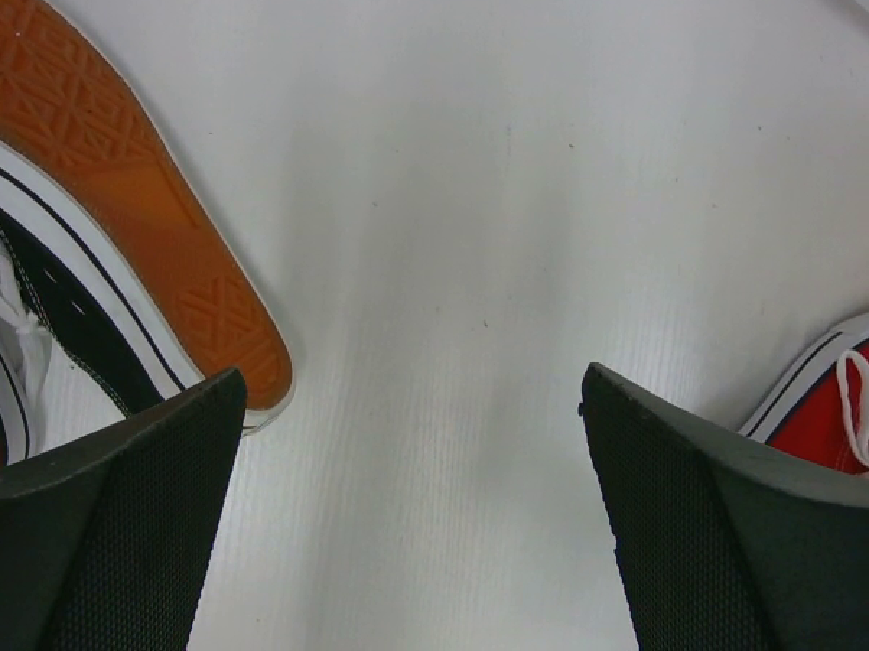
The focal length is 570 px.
the orange sole at (26, 77) lateral position vs fingertips	left 0.15 m
L/R offset to the red shoe at (809, 413)	right 0.23 m
the red shoe at (809, 413) observed depth	0.32 m
